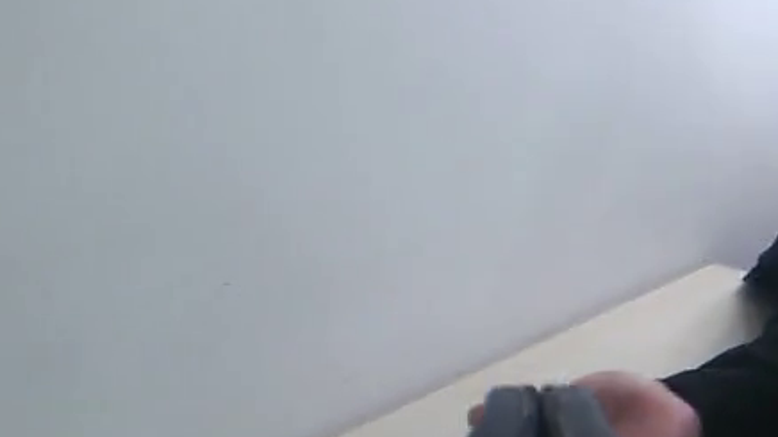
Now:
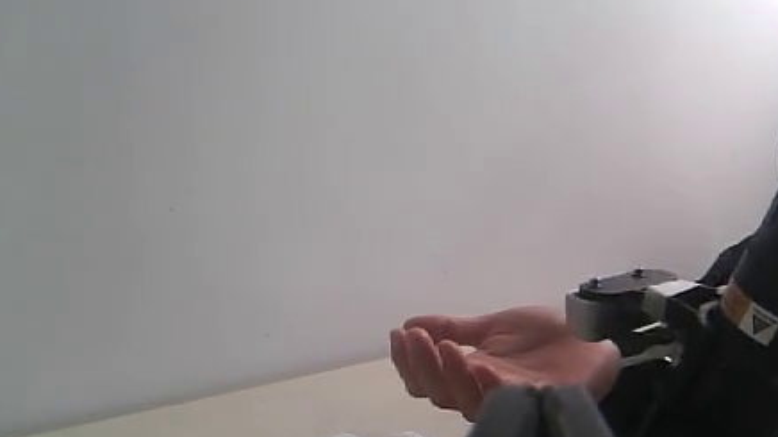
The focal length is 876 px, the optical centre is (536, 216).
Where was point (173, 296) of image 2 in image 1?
[250, 351]
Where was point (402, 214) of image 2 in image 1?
[465, 226]
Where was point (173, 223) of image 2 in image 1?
[238, 283]
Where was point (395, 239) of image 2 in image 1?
[461, 252]
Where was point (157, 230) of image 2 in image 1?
[223, 293]
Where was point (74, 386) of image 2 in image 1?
out of view
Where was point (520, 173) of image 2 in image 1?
[581, 160]
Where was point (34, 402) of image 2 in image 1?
out of view
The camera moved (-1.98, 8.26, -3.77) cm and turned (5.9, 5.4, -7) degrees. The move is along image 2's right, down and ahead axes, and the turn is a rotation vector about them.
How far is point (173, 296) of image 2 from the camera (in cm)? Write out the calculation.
In image 1: (250, 351)
Lens distortion: small
Corrected for the turn = (250, 351) rotated by (-5.9, -5.4, 7) degrees = (128, 408)
Shift in y = 408 - 296 = 112 px
Pixels from centre = 408 - 216 = 192 px
Depth = (focal length × move down - pixels from centre × move ahead) / shift = (876 × 8.26 - 192 × (-3.77)) / 112 = (7235.76 - (-723.84)) / 112 = 7959.6 / 112 = 71.1 cm
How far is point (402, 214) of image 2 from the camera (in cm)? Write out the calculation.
In image 1: (465, 226)
Lens distortion: small
Corrected for the turn = (465, 226) rotated by (-5.9, -5.4, 7) degrees = (374, 303)
Shift in y = 303 - 214 = 89 px
Pixels from centre = 303 - 216 = 87 px
Depth = (focal length × move down - pixels from centre × move ahead) / shift = (876 × 8.26 - 87 × (-3.77)) / 89 = (7235.76 - (-327.99)) / 89 = 7563.75 / 89 = 85.0 cm
